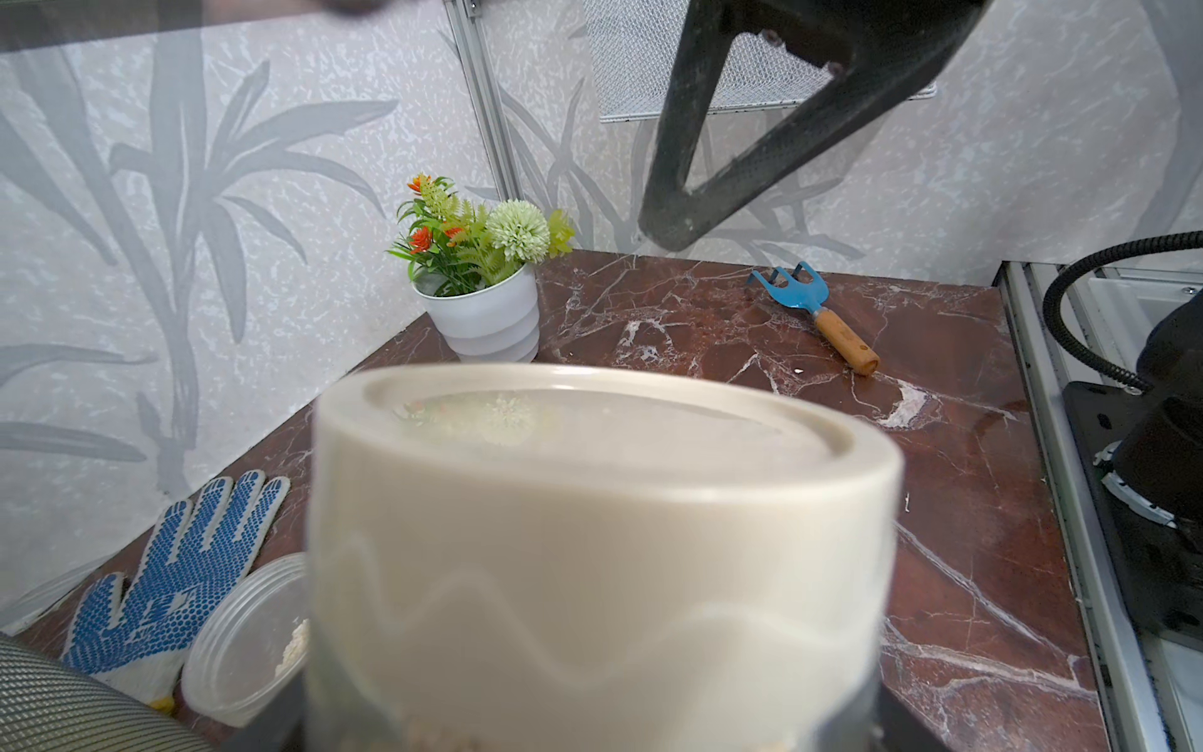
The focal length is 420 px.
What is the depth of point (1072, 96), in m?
0.41
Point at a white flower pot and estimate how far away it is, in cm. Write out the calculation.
Location: (486, 322)
Opposite edges: (438, 329), (538, 311)
Span in the image = √((538 - 438)² + (329 - 311)²) = 102 px
Real span ≈ 10.8 cm
Depth = focal length × real span / span in the image = 420 × 10.8 / 102 = 44.5 cm
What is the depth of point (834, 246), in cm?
59.1
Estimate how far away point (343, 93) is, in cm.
52.9
